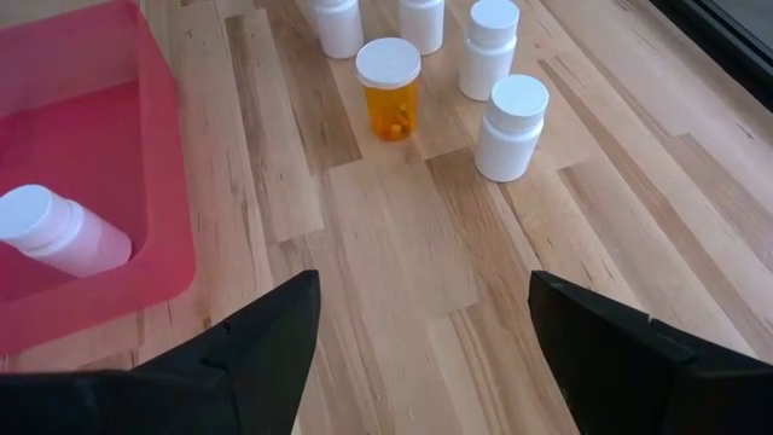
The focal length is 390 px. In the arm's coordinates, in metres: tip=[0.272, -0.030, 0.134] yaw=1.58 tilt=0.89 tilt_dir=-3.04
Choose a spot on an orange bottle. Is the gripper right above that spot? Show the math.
Orange bottle: at (390, 86)
Where the gripper would land: (437, 370)
Offset right in the image ≈ -0.021 m
Offset up in the image ≈ 0.170 m
Image right, in the arm's axes = (cos(yaw), sin(yaw)) = (cos(1.58), sin(1.58)) = (-0.009, 1.000)
Image up, in the arm's axes = (-sin(yaw), cos(yaw)) = (-1.000, -0.009)
Move = offset right · image right + offset up · image up = -0.021 · (-0.009, 1.000) + 0.170 · (-1.000, -0.009) = (-0.170, -0.023) m
Goal = tip + move = (0.272, -0.030) + (-0.170, -0.023) = (0.102, -0.053) m
Distance to move = √((-0.170)² + (-0.023)²) = 0.172 m
Lined up (within 0.02 m)? 0.172 ≥ 0.02, so no
